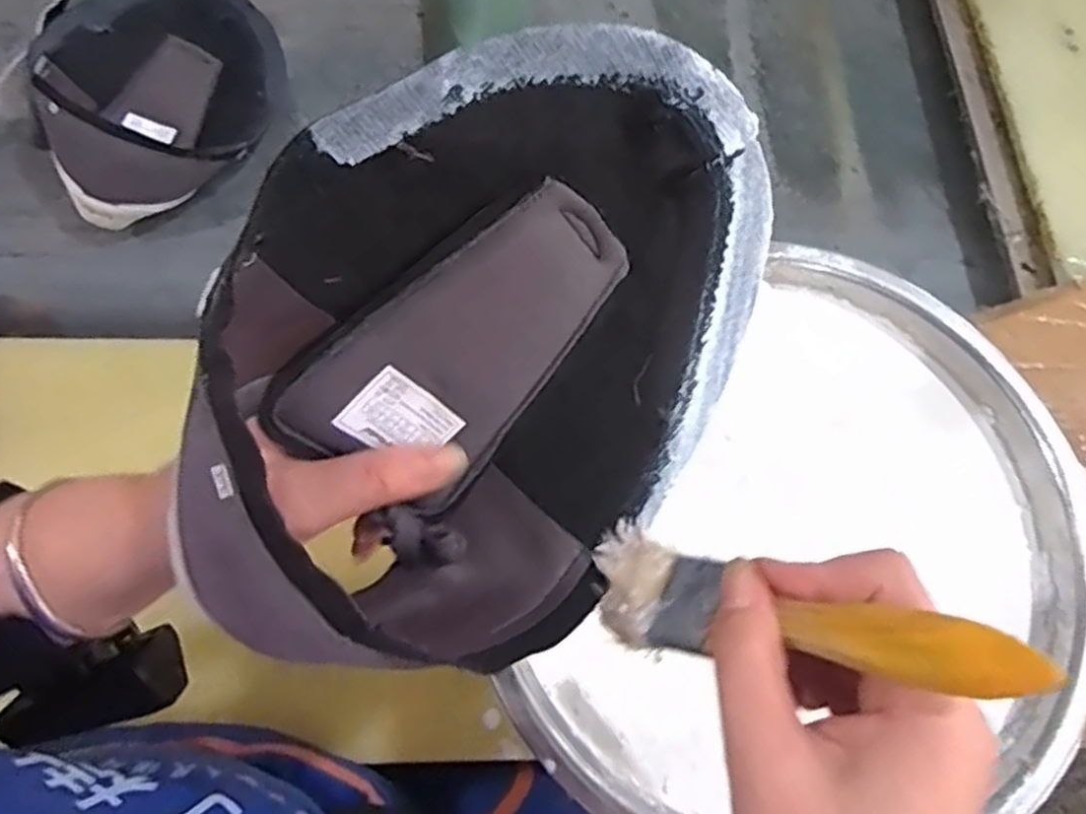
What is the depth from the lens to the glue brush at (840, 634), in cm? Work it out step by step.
Opposite edges: (592, 556), (1061, 687)
Real size across the view ~ 15.2 cm
Apparent size = sqrt((1061 - 592)**2 + (687 - 556)**2) = 487 px
Focal length ~ 750 px
Depth = focal length * real size / apparent size = 750 * 15.2 / 487 = 23.4 cm
